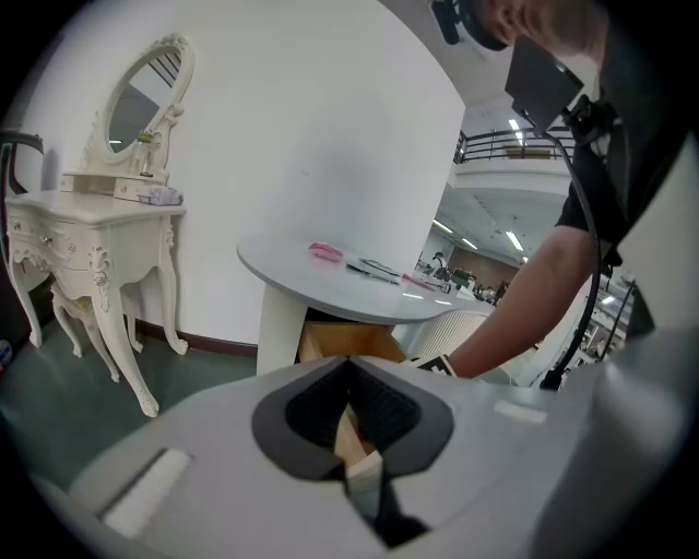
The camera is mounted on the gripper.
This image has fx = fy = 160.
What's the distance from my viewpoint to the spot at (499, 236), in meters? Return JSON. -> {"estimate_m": 3.608}
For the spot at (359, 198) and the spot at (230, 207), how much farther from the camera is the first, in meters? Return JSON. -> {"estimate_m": 0.166}
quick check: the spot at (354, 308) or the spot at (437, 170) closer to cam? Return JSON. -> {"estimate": "spot at (354, 308)"}
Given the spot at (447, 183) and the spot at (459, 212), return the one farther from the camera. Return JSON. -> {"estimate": "spot at (459, 212)"}
